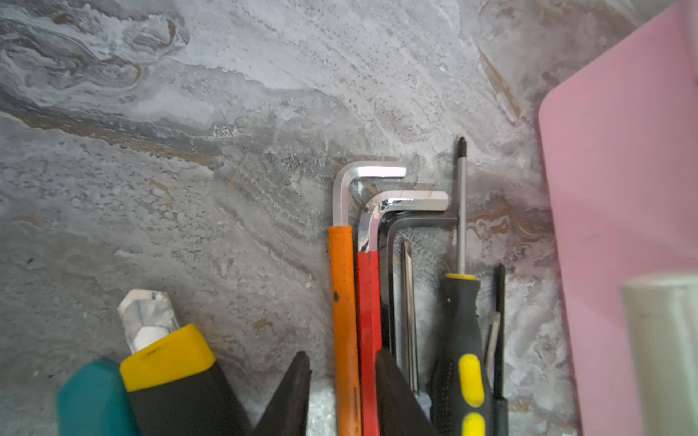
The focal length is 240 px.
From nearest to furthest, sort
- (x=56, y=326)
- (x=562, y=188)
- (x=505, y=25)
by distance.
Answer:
(x=56, y=326) → (x=562, y=188) → (x=505, y=25)

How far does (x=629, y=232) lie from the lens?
11.0cm

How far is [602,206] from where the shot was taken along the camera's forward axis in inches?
4.76

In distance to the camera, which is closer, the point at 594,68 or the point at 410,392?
the point at 410,392

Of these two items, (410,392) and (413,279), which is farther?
(413,279)

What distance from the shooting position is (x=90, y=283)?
106mm

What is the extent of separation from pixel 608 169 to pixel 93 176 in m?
0.24

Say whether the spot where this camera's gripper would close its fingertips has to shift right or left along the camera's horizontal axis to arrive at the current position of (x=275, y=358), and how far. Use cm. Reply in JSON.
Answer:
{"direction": "left", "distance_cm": 3.1}

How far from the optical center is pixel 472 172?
0.15 metres

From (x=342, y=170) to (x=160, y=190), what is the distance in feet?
0.29

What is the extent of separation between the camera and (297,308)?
0.12 meters

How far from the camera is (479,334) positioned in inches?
4.76

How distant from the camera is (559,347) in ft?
0.48

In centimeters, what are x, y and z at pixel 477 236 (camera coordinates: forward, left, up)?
(14.3, -7.9, -0.6)

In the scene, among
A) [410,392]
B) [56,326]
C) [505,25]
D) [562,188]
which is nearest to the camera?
[410,392]

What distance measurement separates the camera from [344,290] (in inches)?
4.57

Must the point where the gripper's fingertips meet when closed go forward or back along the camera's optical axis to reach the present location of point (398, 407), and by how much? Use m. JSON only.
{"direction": "back", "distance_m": 0.028}

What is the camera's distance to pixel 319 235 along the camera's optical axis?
0.13 m

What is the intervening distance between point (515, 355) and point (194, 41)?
0.23m

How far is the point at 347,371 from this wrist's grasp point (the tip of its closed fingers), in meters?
0.02

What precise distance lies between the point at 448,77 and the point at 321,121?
0.278 ft

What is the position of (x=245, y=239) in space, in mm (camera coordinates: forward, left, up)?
(119, 47, -7)

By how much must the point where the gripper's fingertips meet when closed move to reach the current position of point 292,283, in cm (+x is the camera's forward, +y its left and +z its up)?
(2.7, 2.4, 2.4)

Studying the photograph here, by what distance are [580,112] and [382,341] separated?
6.01 inches

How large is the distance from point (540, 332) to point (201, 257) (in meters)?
0.19

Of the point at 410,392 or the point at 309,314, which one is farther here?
the point at 309,314

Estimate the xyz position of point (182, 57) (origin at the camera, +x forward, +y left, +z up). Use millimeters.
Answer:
(122, 79, 78)
